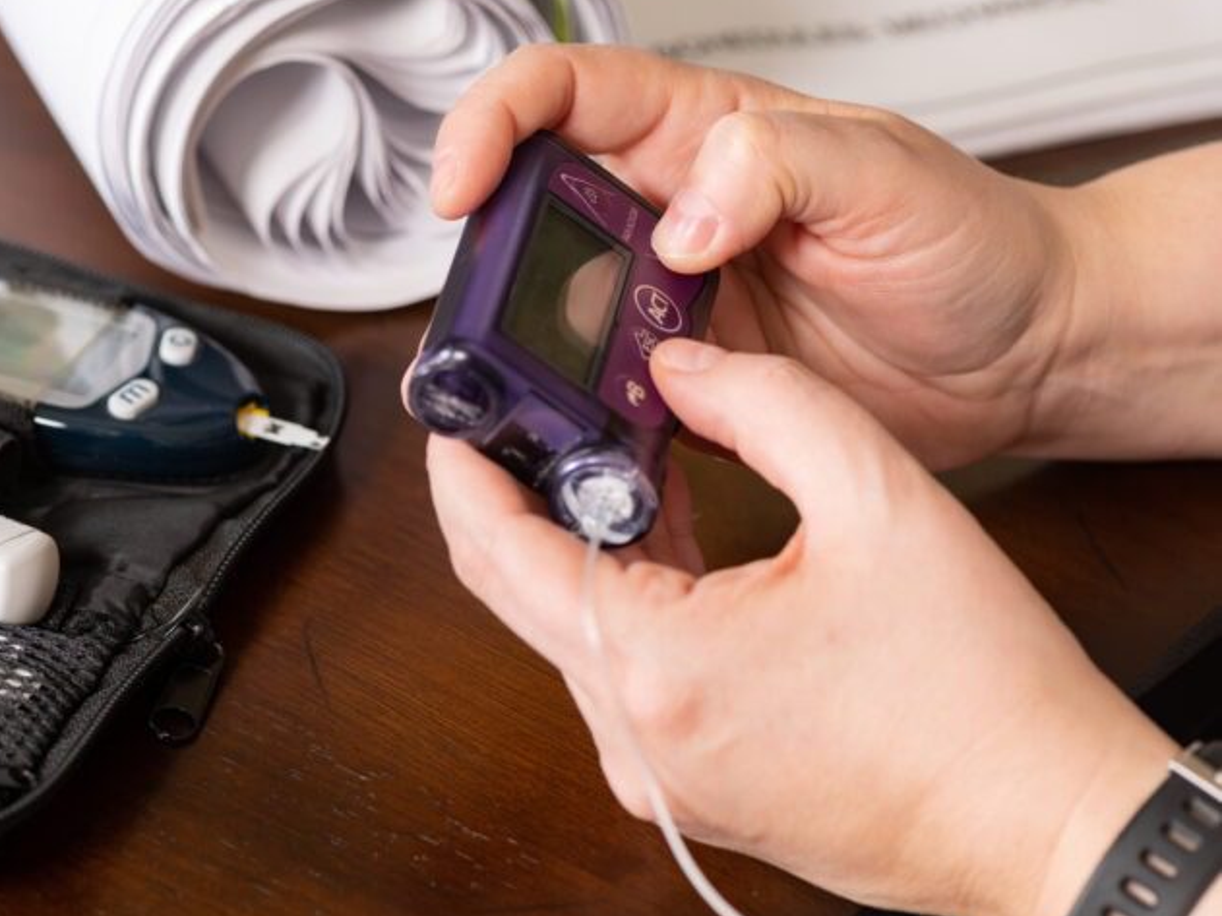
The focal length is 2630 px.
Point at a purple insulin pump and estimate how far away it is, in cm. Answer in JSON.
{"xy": [562, 337], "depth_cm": 50.9}
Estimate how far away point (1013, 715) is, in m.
0.49
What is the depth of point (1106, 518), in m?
0.61
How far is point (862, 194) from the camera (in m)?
0.55
